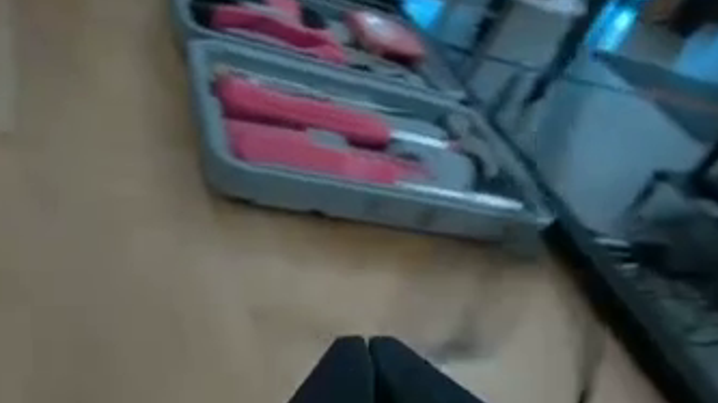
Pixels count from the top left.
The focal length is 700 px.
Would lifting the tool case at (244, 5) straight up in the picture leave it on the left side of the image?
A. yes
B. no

A. yes

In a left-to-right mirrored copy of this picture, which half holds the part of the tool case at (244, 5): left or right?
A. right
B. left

A. right

